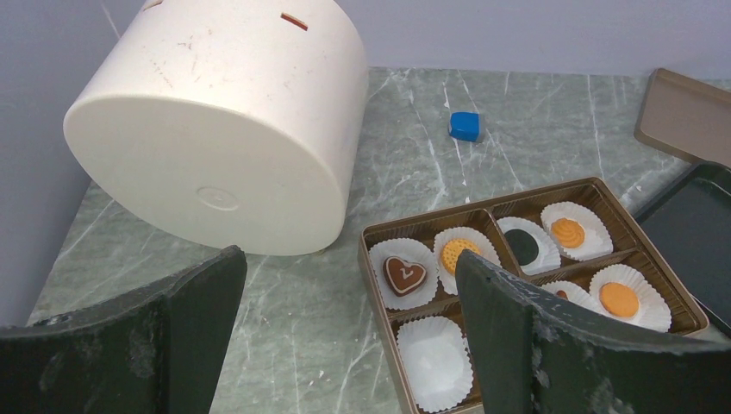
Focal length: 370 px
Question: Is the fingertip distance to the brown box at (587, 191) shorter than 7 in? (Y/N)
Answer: N

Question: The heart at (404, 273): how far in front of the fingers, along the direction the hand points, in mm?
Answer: Depth-wise, along the approach, the heart at (404, 273) lies in front of the fingers by 133 mm.

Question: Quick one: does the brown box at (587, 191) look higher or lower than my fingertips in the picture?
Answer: In the picture, the brown box at (587, 191) appears higher than the fingertips.

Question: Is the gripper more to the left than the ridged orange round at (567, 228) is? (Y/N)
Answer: Y

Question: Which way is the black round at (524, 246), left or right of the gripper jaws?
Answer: To bring the tool in line with the black round at (524, 246), nudge it right.

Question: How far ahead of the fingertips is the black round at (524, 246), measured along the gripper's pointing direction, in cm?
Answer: To be level with the black round at (524, 246), the gripper must still advance 17.5 cm.

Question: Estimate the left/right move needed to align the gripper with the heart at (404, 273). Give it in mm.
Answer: The left-right offset of the heart at (404, 273) with respect to the end effector is 51 mm right.

